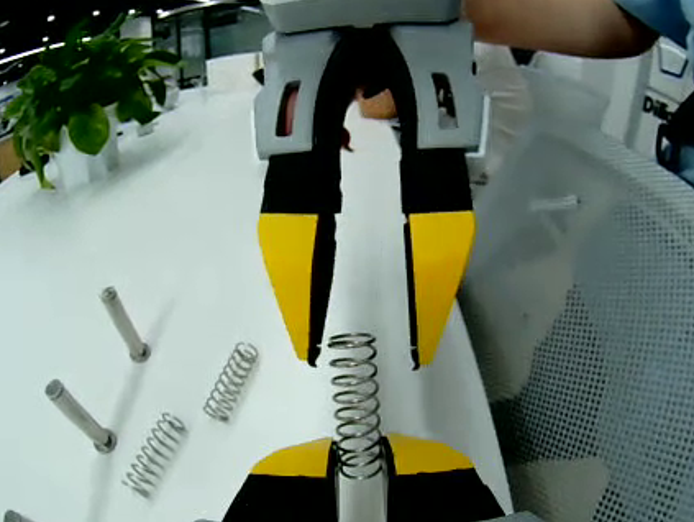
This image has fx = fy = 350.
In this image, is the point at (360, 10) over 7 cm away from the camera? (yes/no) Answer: yes
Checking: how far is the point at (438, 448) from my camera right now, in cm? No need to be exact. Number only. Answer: 9
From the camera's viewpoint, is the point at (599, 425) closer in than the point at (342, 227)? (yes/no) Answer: yes
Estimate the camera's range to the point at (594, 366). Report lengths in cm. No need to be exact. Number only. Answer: 17
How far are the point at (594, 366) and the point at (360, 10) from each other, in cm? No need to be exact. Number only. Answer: 23
